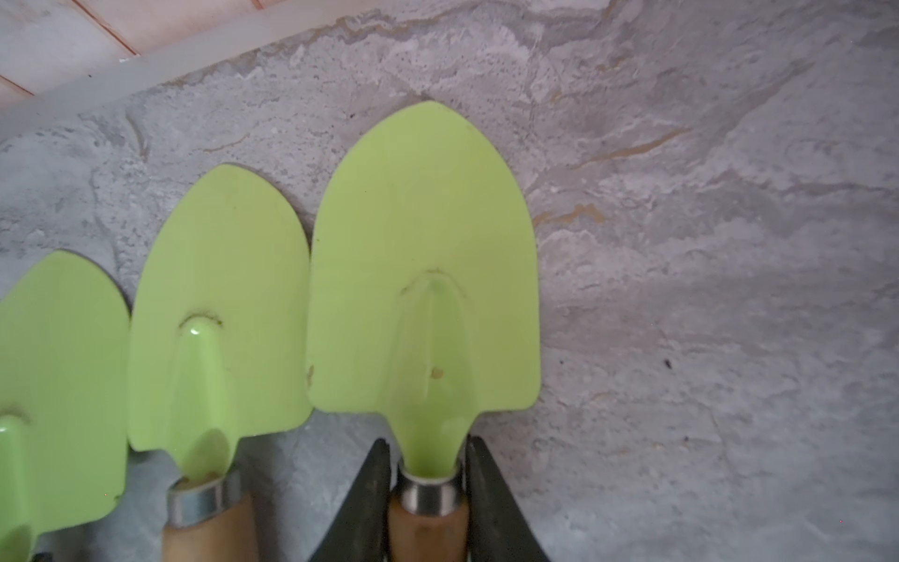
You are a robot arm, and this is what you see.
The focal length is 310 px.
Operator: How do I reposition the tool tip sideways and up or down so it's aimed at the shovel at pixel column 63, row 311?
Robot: left 14.1 cm, up 2.4 cm
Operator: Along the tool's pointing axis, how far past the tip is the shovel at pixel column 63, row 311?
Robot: 3.7 cm
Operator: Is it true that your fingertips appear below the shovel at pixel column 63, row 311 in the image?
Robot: yes
